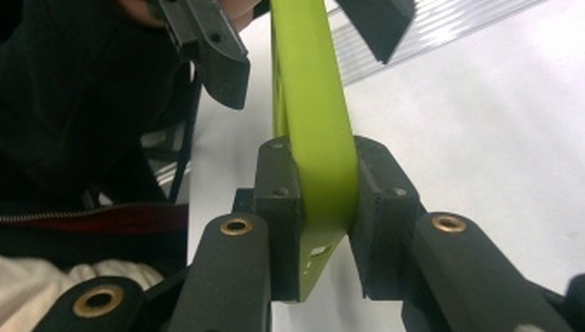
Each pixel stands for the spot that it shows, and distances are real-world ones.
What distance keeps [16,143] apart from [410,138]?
1.074 feet

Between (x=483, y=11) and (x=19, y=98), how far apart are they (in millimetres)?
391

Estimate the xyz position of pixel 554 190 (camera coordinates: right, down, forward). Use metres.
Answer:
(0.149, 0.014, 0.213)

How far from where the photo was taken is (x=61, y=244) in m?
0.349

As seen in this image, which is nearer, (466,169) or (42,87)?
(466,169)

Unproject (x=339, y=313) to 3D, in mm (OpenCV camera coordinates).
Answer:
(28, 89, 223)

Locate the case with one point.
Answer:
(313, 126)

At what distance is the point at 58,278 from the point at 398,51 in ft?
1.171

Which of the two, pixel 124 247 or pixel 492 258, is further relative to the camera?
pixel 124 247

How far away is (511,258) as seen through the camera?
201 mm

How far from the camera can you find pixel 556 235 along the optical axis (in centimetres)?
19.8

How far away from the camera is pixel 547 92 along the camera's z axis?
25.3cm

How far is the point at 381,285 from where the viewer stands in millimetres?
82

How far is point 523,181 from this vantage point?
0.734ft

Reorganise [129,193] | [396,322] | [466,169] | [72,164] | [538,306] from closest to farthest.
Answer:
[538,306] → [396,322] → [466,169] → [72,164] → [129,193]

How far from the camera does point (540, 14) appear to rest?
0.298 meters

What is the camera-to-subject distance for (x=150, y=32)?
0.244 metres
